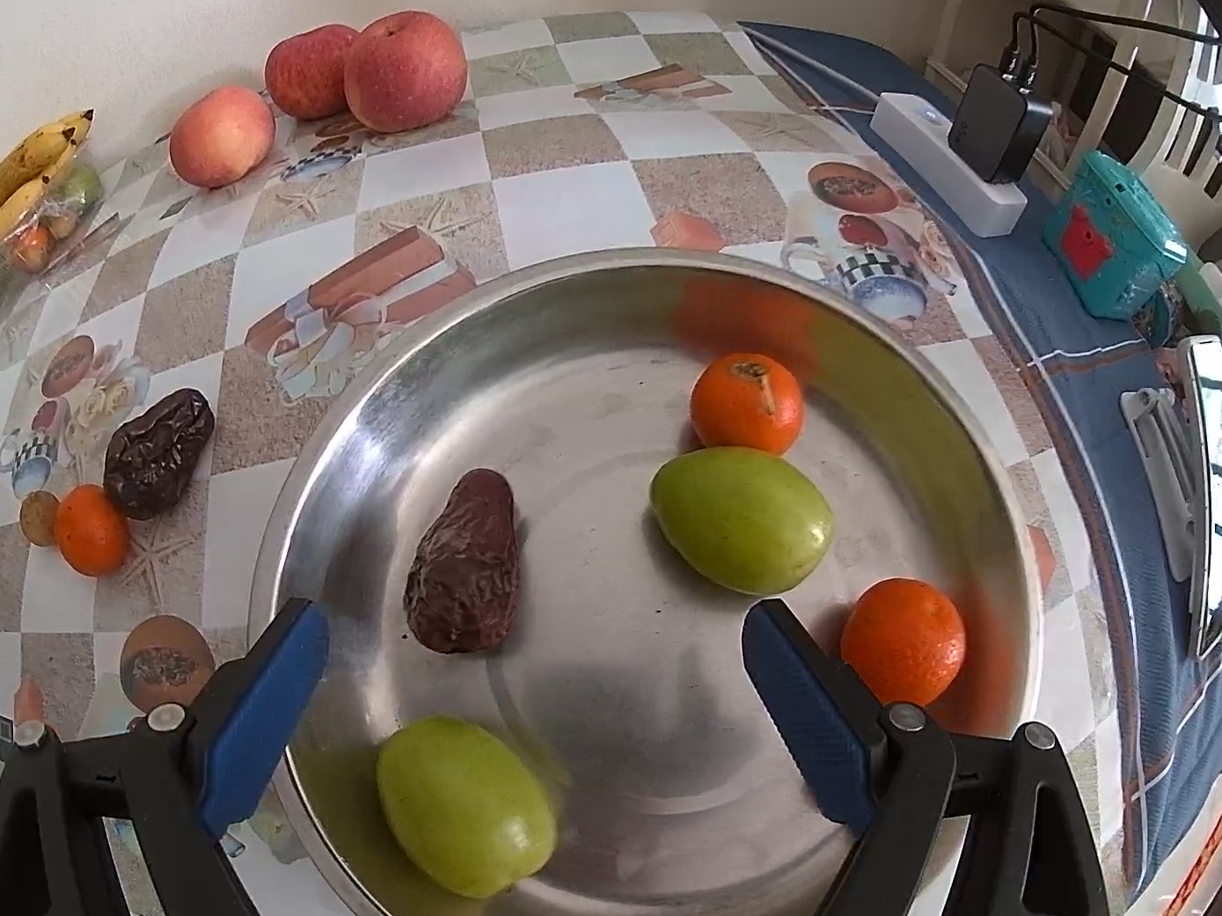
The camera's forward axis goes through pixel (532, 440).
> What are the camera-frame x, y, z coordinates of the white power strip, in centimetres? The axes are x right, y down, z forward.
(23.8, -21.0, 23.0)
